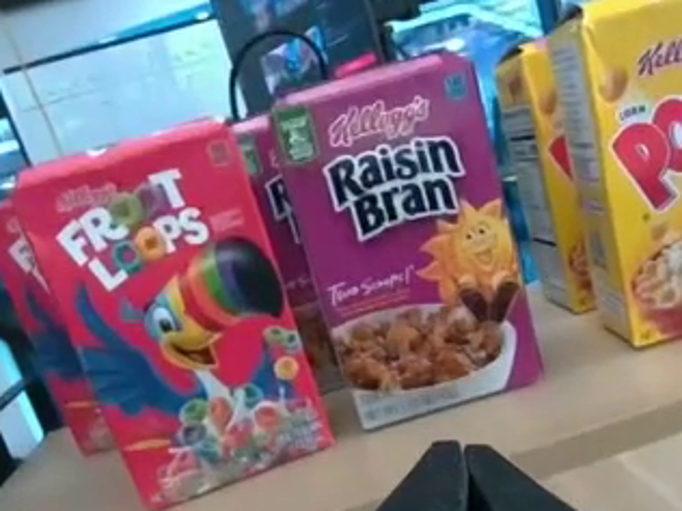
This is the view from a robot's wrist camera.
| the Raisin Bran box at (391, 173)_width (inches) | 3 |
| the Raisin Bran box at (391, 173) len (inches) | 5 |
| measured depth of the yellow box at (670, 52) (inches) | 10 |
